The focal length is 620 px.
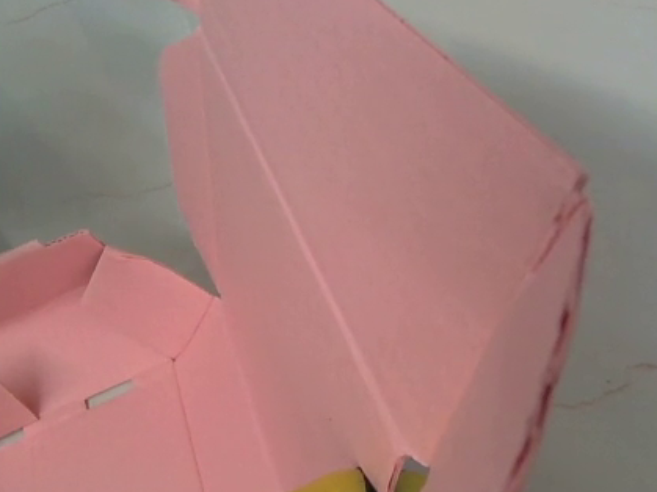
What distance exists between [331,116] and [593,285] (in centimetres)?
17.2

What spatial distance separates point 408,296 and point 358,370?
2.0 cm

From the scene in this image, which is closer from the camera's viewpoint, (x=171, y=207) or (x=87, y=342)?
(x=87, y=342)

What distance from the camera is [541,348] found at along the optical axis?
5.5 cm

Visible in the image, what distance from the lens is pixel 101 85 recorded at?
37.3 cm

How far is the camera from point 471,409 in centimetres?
6.7

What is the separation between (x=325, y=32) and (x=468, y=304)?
0.059 metres

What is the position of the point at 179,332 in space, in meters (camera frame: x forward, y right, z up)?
(0.242, -0.057, -0.034)

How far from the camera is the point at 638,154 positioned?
0.273 metres

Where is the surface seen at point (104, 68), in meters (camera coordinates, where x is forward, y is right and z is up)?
(0.383, -0.133, 0.105)

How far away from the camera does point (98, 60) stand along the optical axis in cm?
38.9

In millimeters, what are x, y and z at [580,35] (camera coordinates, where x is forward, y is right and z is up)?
(327, 135, 113)

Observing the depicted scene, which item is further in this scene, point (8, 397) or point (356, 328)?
point (8, 397)

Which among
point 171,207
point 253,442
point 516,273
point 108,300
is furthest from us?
point 171,207

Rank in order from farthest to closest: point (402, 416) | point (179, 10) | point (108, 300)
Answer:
point (179, 10) > point (108, 300) > point (402, 416)

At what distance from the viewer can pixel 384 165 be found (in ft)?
0.300

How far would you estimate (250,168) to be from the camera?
15.3 centimetres

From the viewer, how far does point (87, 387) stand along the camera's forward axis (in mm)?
237

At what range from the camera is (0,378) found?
0.769 feet

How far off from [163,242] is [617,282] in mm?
199

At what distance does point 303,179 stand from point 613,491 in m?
0.153

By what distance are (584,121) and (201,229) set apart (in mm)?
188

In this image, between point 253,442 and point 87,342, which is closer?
point 253,442
